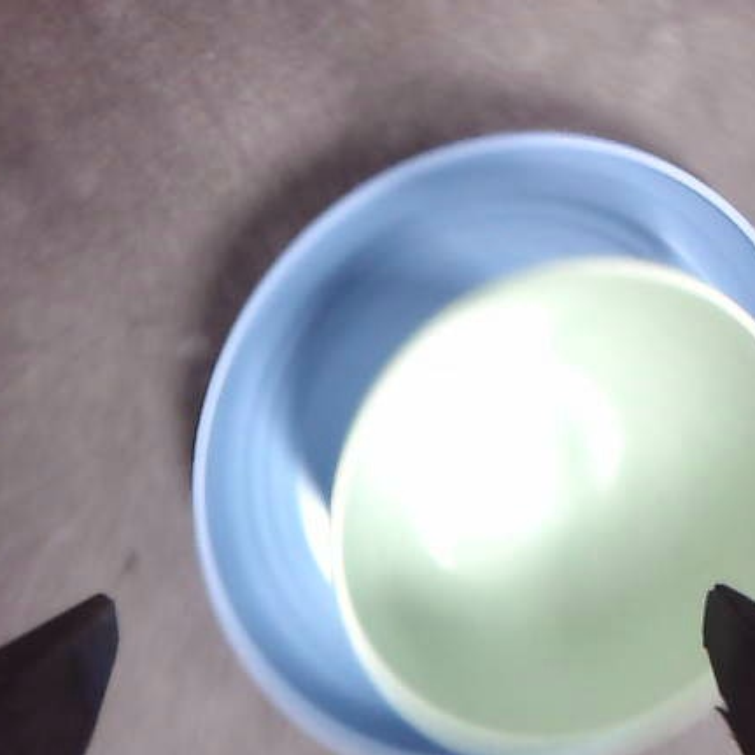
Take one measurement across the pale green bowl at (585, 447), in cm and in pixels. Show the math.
Actual span: about 13.6 cm
Opposite edges: (406, 716), (733, 302)
Span in pixels = sqrt((733 - 406)^2 + (716 - 302)^2) = 528 px
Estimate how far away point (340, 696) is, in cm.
24.8
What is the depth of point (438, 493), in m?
0.249
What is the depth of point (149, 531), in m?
0.239
